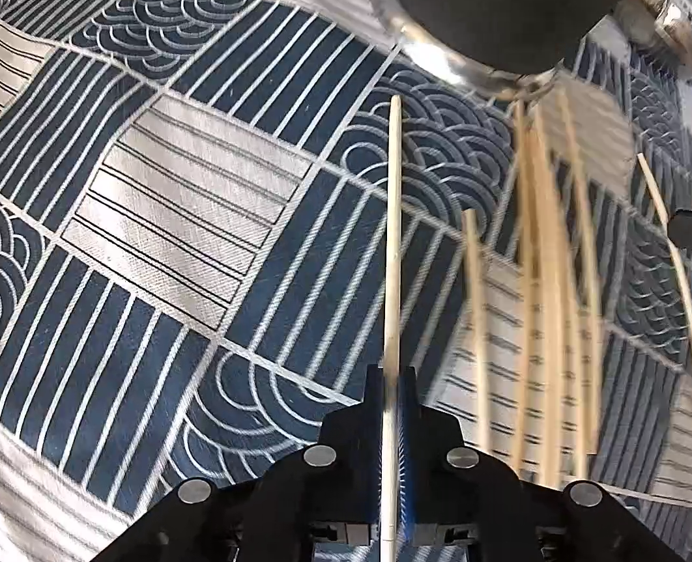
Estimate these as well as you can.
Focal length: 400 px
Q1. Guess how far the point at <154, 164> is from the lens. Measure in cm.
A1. 13.3 cm

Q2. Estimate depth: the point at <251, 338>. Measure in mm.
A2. 128 mm

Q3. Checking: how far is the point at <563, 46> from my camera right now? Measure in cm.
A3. 15.0 cm

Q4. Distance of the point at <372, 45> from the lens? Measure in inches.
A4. 6.6 in

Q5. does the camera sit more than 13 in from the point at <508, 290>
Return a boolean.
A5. false

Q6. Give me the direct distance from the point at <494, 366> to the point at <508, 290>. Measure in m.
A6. 0.032 m

